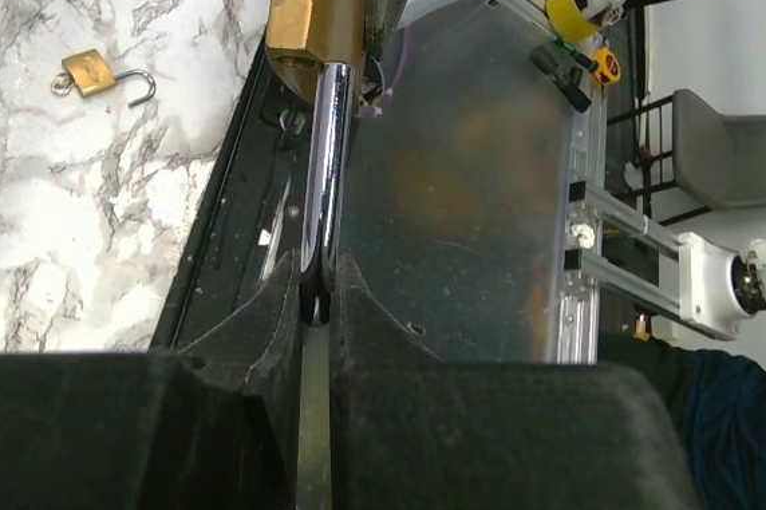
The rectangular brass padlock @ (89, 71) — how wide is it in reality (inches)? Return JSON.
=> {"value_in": 1.2}
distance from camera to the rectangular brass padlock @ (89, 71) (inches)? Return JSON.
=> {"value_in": 18.1}
